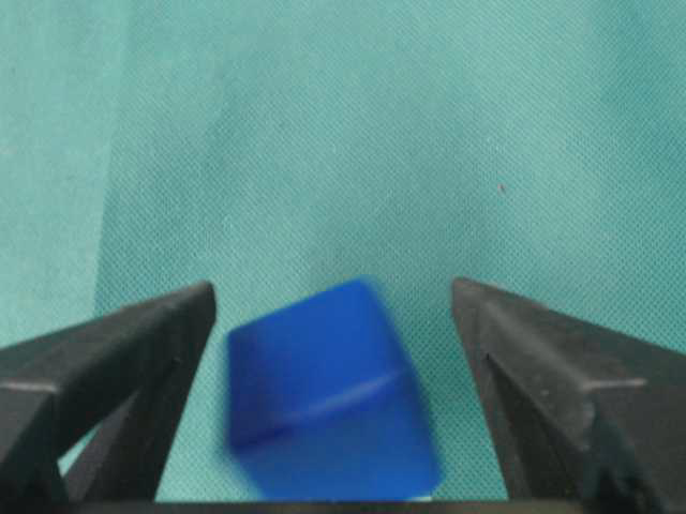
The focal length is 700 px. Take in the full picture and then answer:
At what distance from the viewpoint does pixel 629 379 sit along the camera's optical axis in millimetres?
89

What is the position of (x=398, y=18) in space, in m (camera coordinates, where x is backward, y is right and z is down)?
(-0.239, 0.021, -0.085)

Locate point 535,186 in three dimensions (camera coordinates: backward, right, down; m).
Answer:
(-0.223, 0.063, -0.026)

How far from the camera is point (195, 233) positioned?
0.741ft

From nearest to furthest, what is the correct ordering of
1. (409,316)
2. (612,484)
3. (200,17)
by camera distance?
1. (612,484)
2. (409,316)
3. (200,17)

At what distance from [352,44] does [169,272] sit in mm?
99

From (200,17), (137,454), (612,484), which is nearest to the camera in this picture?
(612,484)

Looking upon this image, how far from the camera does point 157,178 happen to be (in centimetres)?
23.2

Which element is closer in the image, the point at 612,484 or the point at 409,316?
the point at 612,484

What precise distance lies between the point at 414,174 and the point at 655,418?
0.15 metres

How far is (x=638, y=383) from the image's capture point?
0.09m

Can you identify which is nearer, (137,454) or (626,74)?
(137,454)

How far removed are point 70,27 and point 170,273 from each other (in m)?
0.10

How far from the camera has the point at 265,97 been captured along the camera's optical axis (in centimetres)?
23.6

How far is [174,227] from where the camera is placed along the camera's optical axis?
0.744 feet

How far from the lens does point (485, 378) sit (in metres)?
0.13

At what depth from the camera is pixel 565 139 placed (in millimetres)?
226

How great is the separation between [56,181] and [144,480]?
14.7cm

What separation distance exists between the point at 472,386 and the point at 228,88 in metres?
0.13

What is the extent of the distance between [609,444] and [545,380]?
1.9cm

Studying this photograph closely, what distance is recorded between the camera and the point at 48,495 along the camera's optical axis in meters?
0.08

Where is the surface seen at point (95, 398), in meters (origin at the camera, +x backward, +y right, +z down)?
(-0.096, -0.033, 0.018)

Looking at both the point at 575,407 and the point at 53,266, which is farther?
the point at 53,266
